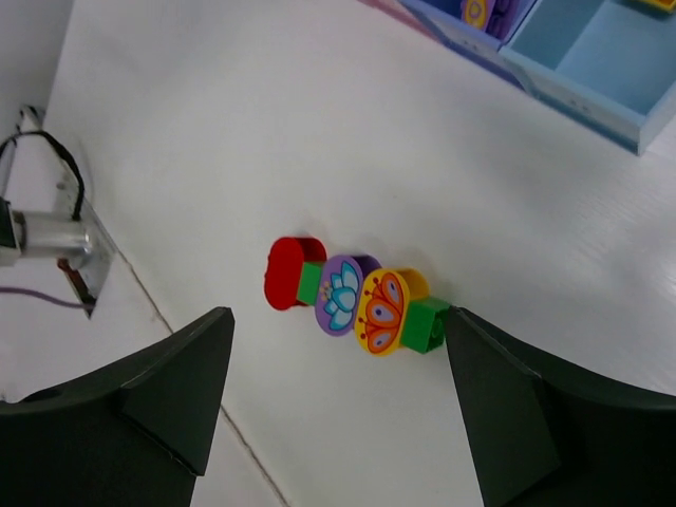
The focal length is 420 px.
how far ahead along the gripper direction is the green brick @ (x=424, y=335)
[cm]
Around 5.9 cm to go.

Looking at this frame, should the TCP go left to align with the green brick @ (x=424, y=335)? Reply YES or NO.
NO

